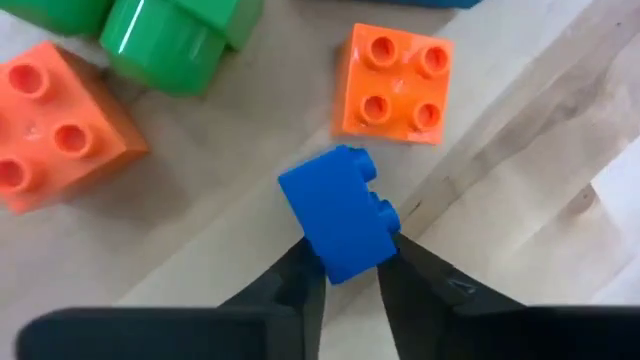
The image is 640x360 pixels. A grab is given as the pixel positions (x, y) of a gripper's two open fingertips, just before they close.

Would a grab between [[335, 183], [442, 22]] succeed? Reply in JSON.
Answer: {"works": true}

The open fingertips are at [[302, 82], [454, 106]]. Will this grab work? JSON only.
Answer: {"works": true}

